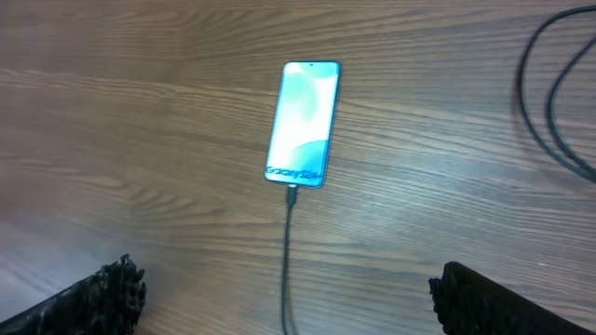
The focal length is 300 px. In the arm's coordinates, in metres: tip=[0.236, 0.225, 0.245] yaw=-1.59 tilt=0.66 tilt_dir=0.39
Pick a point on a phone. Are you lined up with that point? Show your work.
Phone: at (309, 88)
Spot straight below the gripper: (365, 235)
Offset right in the image ≈ -0.061 m
Offset up in the image ≈ 0.178 m
Image right, in the arm's axes = (cos(yaw), sin(yaw)) = (cos(-1.59), sin(-1.59)) = (-0.019, -1.000)
Image up, in the arm's axes = (-sin(yaw), cos(yaw)) = (1.000, -0.019)
Move = offset right · image right + offset up · image up = -0.061 · (-0.019, -1.000) + 0.178 · (1.000, -0.019) = (0.179, 0.058) m
Target = tip + move = (0.236, 0.225) + (0.179, 0.058) = (0.415, 0.283) m
Length of the move = √(0.179² + 0.058²) = 0.188 m
Lined up (within 0.02 m)? 0.188 ≥ 0.02, so no
